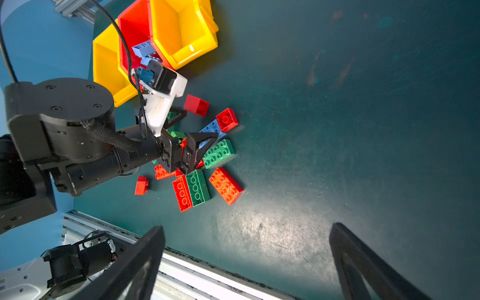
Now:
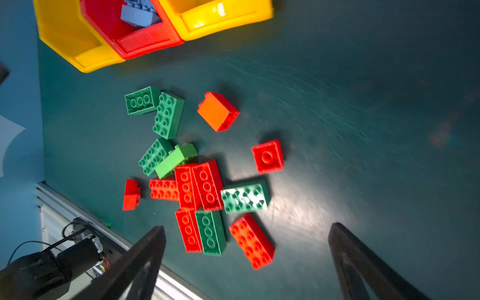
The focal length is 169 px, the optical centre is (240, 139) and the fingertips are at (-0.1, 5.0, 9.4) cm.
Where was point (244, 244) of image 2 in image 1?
[219, 186]
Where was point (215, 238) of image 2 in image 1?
[200, 191]
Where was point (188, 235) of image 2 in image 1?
[182, 198]
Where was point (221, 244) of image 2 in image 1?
[205, 195]
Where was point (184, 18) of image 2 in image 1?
[174, 56]
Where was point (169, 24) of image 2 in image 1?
[166, 62]
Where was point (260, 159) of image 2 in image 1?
[221, 122]
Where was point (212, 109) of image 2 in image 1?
[190, 101]
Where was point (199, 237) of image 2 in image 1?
[189, 195]
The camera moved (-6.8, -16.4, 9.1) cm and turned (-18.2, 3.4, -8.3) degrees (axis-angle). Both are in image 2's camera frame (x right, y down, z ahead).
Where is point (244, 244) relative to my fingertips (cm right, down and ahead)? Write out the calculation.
Same point in image 1: (219, 186)
Lens distortion: small
Corrected for the turn = (219, 186) rotated by (18.2, -3.4, 8.3) degrees = (207, 127)
Parallax in y = 127 - 244 = -117 px
Pixels from centre = 127 - 139 = -12 px
Depth = (focal length * move down - pixels from centre * move ahead) / parallax = (169 * (-16.4) - (-12) * 9.1) / (-117) = (-2771.6 - (-109.2)) / (-117) = -2662.4 / (-117) = 22.8 cm
Right of the camera: about 0.5 cm
Down from the camera: about 13.3 cm
Offset = (right, down, depth) - fingertips = (0.5, 13.3, 22.8) - (-0.1, 5.0, 9.4) = (0.6, 8.3, 13.4) cm
Between the fingers? no
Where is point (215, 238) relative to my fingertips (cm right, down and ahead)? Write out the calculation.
Same point in image 1: (200, 191)
Lens distortion: small
Corrected for the turn = (200, 191) rotated by (18.2, -3.4, 8.3) degrees = (188, 130)
Parallax in y = 130 - 238 = -108 px
Pixels from centre = 130 - 139 = -9 px
Depth = (focal length * move down - pixels from centre * move ahead) / parallax = (169 * (-16.4) - (-9) * 9.1) / (-108) = (-2771.6 - (-81.9)) / (-108) = -2689.7 / (-108) = 24.9 cm
Right of the camera: about -3.6 cm
Down from the camera: about 13.6 cm
Offset = (right, down, depth) - fingertips = (-3.6, 13.6, 24.9) - (-0.1, 5.0, 9.4) = (-3.5, 8.6, 15.5) cm
Between the fingers? no
